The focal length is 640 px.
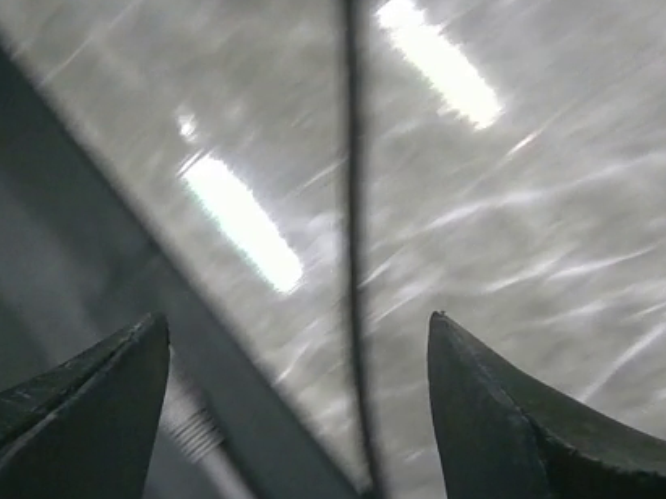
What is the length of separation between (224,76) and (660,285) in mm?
174

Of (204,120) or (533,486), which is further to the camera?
(204,120)

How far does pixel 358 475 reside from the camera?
0.773ft

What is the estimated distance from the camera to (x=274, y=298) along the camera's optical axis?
0.790 ft

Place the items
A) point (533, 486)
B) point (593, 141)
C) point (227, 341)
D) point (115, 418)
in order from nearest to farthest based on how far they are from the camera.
point (533, 486) → point (115, 418) → point (593, 141) → point (227, 341)

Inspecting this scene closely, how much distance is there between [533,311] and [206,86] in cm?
14.8

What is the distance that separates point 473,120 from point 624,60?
0.054 m

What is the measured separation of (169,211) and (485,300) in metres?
0.124

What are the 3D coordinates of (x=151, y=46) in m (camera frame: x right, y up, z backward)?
(-0.071, 0.080, -0.249)

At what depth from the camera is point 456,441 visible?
0.383 ft

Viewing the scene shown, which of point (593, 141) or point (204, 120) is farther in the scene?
point (204, 120)

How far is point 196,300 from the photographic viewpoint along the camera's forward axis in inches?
9.65

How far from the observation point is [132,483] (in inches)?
4.73

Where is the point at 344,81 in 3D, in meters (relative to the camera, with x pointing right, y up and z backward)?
(0.004, 0.062, -0.236)

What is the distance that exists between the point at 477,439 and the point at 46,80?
0.230 meters

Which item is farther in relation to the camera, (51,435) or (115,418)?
(115,418)

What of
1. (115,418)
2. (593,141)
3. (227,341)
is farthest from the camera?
(227,341)

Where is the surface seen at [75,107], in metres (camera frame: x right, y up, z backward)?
(-0.104, 0.057, -0.254)

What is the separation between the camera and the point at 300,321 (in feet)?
0.785

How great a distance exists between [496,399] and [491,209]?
0.466 ft

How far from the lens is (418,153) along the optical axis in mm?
232

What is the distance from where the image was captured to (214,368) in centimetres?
24.3

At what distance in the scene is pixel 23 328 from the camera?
9.97 inches
